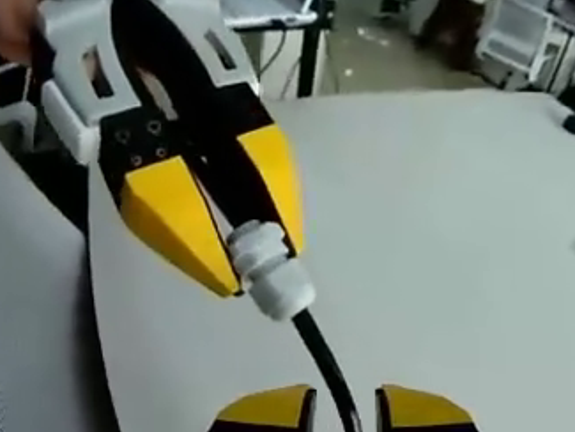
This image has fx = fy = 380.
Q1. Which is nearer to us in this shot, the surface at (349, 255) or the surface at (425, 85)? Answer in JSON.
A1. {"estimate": "surface at (349, 255)"}

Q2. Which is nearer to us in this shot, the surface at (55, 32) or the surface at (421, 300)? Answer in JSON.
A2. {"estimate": "surface at (55, 32)"}

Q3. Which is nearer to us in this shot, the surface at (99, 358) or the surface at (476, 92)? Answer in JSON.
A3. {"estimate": "surface at (99, 358)"}

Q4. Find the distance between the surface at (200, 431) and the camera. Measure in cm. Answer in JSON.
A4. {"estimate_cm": 23.6}

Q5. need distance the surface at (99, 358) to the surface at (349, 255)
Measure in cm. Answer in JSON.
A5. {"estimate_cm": 25.9}

